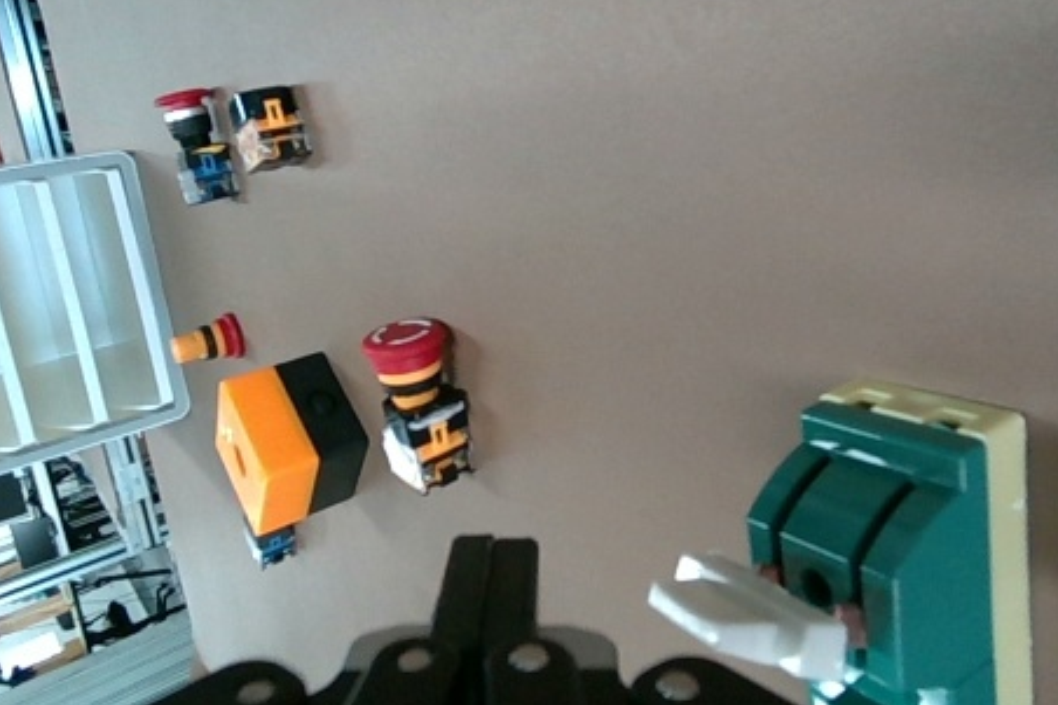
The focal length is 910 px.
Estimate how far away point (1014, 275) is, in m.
0.192
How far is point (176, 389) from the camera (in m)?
0.946
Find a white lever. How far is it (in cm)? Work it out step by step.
Pixel: (747, 624)
Edge pixels: (670, 581), (848, 659)
Size in pixels = √((848 - 670)² + (659 - 581)²) = 194 px
Real size ≈ 3.8 cm
Depth = focal length × real size / size in pixels = 910 × 3.8 / 194 = 17.8 cm
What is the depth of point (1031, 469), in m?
0.199
